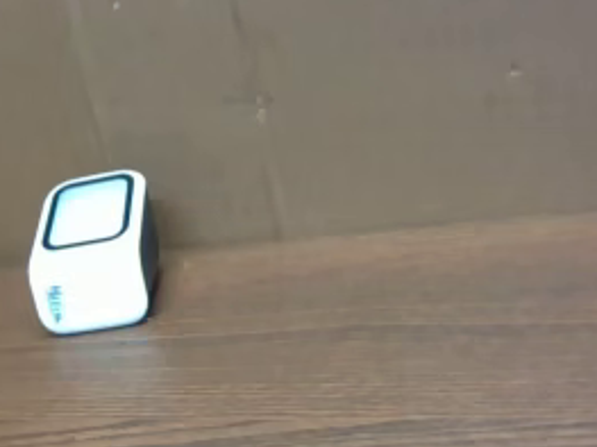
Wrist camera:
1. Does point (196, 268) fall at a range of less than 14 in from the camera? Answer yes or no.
No
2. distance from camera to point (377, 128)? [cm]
Approximately 60.9 cm
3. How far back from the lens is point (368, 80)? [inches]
Approximately 23.5 in
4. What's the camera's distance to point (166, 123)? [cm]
Approximately 64.1 cm
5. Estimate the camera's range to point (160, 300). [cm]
Approximately 58.1 cm
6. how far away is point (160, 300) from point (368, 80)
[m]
Approximately 0.237 m
